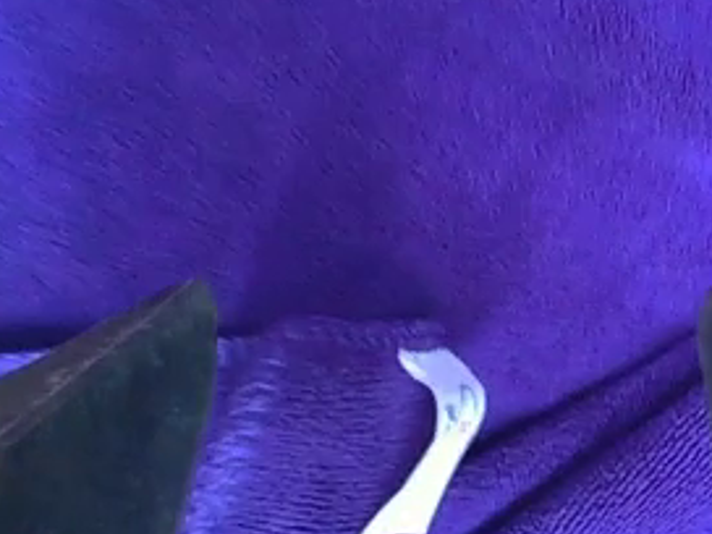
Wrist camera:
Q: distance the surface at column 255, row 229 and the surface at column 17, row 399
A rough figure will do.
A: 3 inches
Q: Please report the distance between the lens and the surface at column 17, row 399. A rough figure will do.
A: 4 inches
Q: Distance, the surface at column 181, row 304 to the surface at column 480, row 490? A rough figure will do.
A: 4 inches
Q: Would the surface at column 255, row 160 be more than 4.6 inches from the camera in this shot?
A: yes
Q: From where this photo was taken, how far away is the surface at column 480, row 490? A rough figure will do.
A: 8 inches
